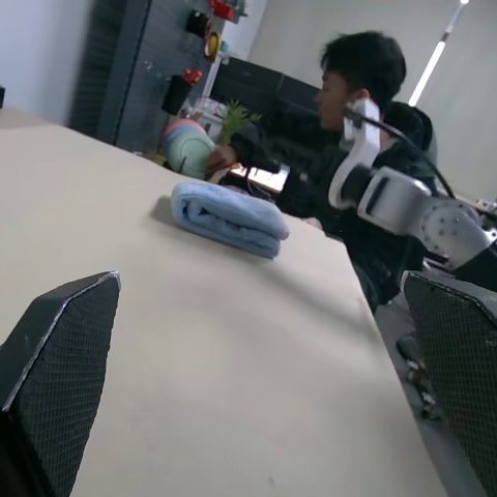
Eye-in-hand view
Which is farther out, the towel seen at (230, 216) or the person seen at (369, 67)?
person
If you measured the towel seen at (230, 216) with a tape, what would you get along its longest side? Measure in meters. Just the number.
0.156
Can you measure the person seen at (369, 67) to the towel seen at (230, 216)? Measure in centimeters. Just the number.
61.2
